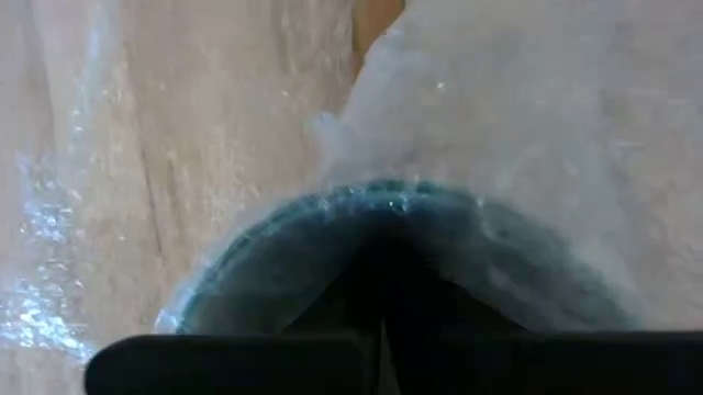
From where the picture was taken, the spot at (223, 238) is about 156 millimeters away.
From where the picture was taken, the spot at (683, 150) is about 143 millimeters away.
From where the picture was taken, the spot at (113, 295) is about 163 millimeters away.
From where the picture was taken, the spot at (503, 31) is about 145 millimeters away.
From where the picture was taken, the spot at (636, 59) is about 140 millimeters away.
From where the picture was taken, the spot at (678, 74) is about 139 millimeters away.
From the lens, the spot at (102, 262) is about 161 millimeters away.
